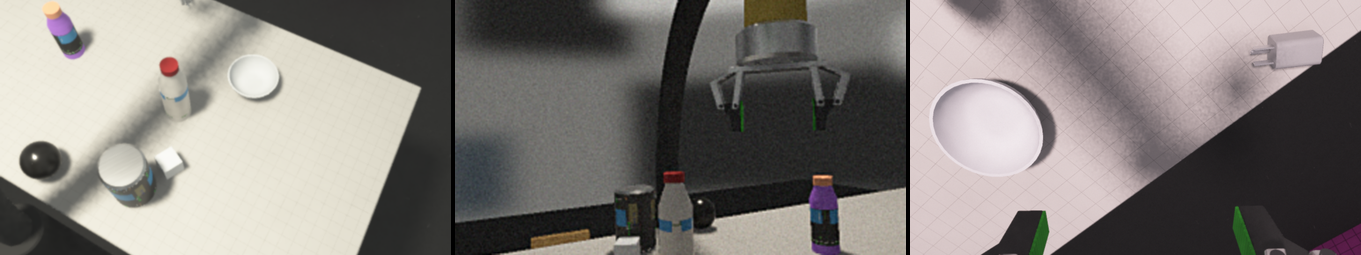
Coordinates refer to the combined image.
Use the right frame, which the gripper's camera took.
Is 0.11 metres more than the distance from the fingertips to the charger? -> No.
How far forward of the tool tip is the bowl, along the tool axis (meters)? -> 0.208
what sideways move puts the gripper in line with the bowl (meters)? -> 0.142 to the left
